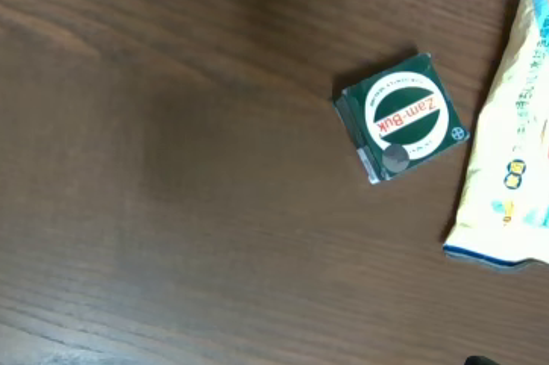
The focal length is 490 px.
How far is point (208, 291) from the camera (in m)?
0.31
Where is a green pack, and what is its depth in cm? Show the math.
Position in the image: (398, 112)
Endpoints: (354, 140), (447, 96)
Span in the image = sqrt((447 - 354)^2 + (140 - 96)^2) = 103 px
Actual span: about 6.5 cm
Distance = focal length * actual span / span in the image = 490 * 6.5 / 103 = 30.9 cm
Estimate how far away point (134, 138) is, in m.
0.31
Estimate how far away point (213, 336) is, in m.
0.31
